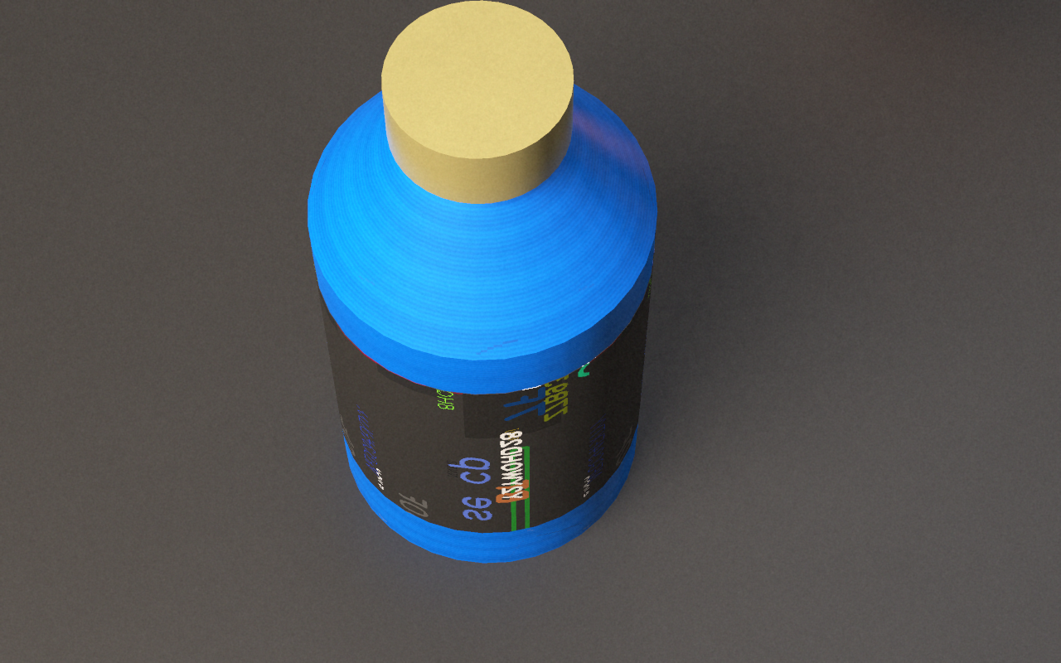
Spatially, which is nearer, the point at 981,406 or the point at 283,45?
the point at 981,406

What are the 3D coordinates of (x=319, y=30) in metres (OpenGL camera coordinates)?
(-0.048, 0.068, -0.504)

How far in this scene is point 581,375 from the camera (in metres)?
0.382

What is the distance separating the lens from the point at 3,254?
0.475m

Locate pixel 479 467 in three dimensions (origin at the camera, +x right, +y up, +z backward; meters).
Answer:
(-0.009, -0.024, -0.402)

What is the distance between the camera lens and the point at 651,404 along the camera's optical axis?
45.8 centimetres

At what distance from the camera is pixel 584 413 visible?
1.300 ft

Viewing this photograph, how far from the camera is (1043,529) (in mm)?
445

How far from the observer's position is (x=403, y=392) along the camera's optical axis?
38.4cm

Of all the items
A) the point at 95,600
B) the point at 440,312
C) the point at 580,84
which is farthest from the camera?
the point at 580,84

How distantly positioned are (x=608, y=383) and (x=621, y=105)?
0.116 meters

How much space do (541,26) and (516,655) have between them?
13.7 centimetres

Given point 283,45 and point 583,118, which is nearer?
point 583,118

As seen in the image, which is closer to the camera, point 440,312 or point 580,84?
point 440,312

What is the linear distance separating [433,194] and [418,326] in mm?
24

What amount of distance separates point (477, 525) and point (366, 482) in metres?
0.026

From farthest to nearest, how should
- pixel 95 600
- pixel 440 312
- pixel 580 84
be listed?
pixel 580 84 → pixel 95 600 → pixel 440 312

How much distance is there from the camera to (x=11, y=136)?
1.608 ft

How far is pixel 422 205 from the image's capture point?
0.356m

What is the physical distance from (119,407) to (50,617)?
0.154 feet

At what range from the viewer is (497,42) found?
0.351 meters

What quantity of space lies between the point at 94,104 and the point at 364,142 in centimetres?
14.4

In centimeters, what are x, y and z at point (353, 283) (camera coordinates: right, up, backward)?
(-2.9, 0.8, -36.9)
